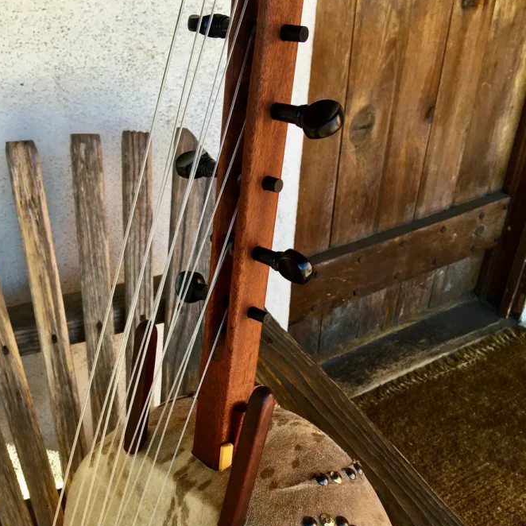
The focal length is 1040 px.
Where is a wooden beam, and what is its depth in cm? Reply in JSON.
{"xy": [400, 253], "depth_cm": 159.5}
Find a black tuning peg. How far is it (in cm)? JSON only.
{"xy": [312, 117], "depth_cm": 66.5}
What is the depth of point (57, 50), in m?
0.99
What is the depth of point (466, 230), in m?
1.68
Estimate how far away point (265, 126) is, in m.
0.70
